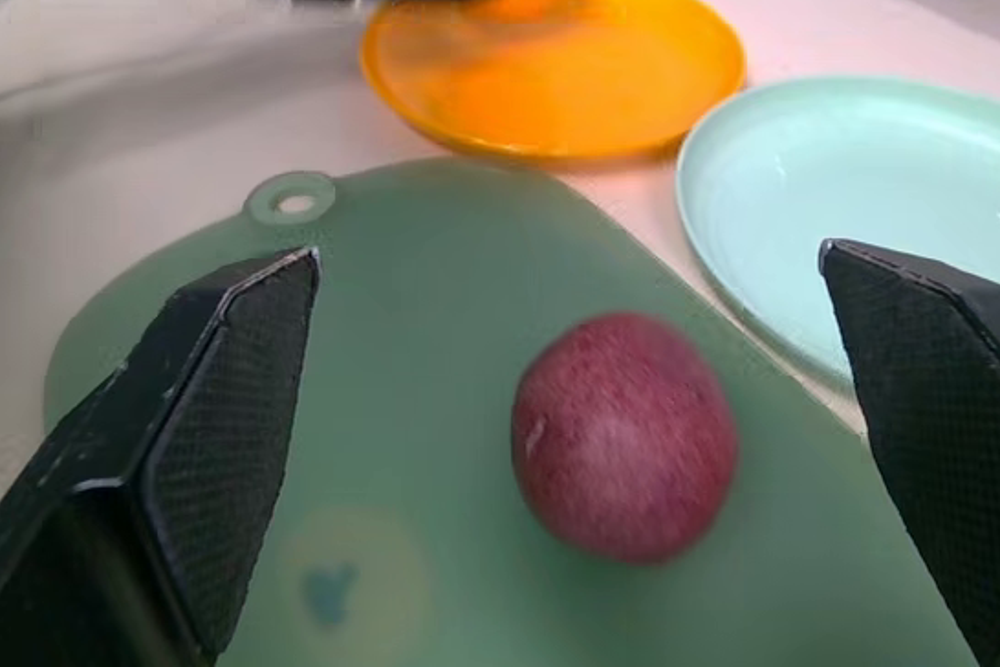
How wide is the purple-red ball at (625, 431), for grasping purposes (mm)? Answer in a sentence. Edge to edge, the purple-red ball at (625, 431) spans 57 millimeters.
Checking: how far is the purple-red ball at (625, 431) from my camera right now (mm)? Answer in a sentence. Looking through the camera, the purple-red ball at (625, 431) is about 171 millimeters away.
